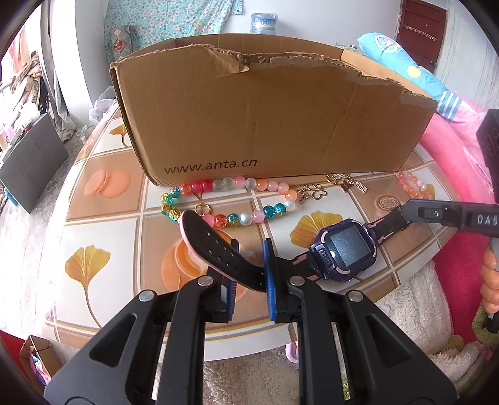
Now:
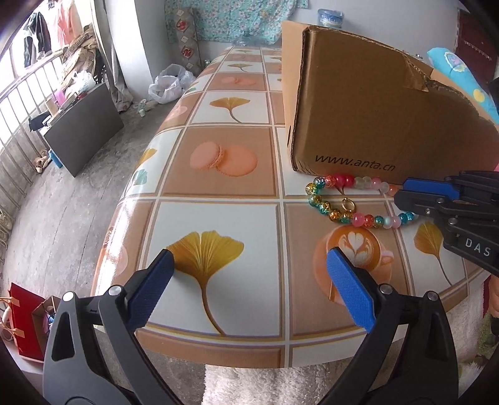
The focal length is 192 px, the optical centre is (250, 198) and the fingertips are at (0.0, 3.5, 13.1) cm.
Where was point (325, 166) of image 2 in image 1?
[178, 176]
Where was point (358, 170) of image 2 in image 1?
[215, 172]
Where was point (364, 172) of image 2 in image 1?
[223, 173]
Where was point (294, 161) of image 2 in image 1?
[150, 177]
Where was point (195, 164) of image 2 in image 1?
[87, 192]
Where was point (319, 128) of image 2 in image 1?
[153, 144]
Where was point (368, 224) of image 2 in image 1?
[218, 224]
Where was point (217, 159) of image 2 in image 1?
[102, 184]
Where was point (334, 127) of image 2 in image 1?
[165, 140]
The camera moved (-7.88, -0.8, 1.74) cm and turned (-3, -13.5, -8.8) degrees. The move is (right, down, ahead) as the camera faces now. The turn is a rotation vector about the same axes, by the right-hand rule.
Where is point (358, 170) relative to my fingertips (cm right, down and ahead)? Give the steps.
Match in image 1: (215, 172)
Lens distortion: too large to triangulate
Depth by eye ≈ 13.9 cm
Right of the camera ≈ 8.9 cm
Down from the camera ≈ -2.3 cm
Offset = (right, down, depth) − fingertips = (8.9, -2.3, 13.9) − (0.0, 3.5, 13.1) = (8.9, -5.8, 0.8) cm
If I closed now, would that point be between the fingertips? no
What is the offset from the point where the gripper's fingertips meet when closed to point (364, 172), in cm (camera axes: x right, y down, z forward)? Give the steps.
Match in image 1: (223, 173)
Lens distortion: too large to triangulate
Depth by eye ≈ 14.0 cm
Right of the camera ≈ 9.5 cm
Down from the camera ≈ -2.2 cm
Offset = (right, down, depth) − fingertips = (9.5, -2.2, 14.0) − (0.0, 3.5, 13.1) = (9.5, -5.7, 0.9) cm
If I closed now, would that point be between the fingertips? no
